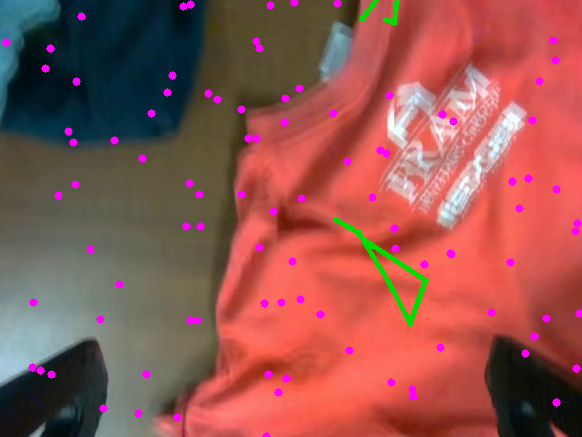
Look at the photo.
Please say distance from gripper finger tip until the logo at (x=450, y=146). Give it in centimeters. 23.9 cm
